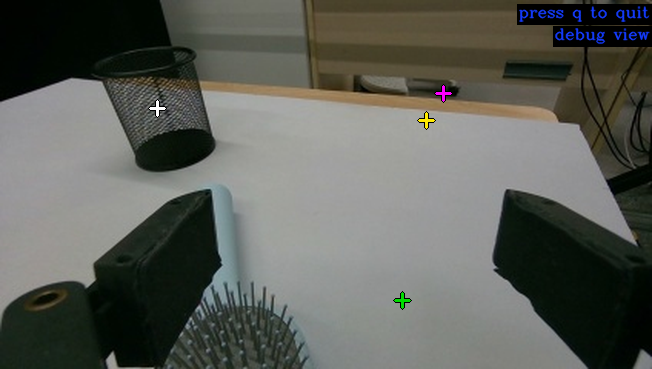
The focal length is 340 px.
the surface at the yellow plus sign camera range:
39.1 centimetres
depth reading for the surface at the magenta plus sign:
203.7 centimetres
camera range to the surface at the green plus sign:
19.5 centimetres
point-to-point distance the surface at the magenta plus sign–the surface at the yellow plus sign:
181.9 centimetres
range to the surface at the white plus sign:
29.7 centimetres
